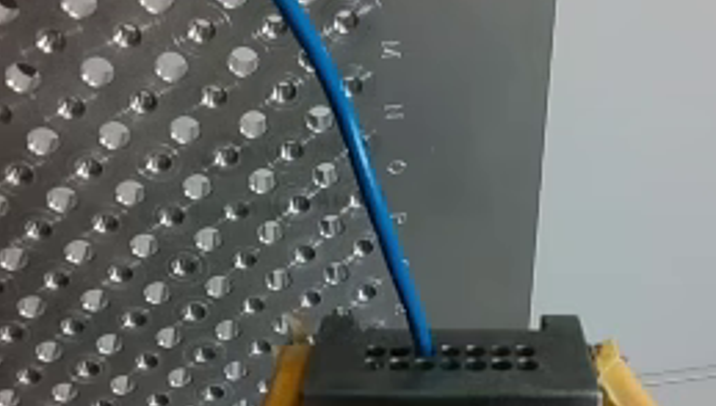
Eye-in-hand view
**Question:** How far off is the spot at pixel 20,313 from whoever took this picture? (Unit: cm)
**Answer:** 28.6cm.

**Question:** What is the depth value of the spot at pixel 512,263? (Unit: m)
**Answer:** Approximately 0.293m.

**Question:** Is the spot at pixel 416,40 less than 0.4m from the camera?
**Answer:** Yes.

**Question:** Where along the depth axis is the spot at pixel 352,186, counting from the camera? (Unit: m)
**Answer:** Close to 0.271m.

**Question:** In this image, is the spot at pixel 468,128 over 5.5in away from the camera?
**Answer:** Yes.

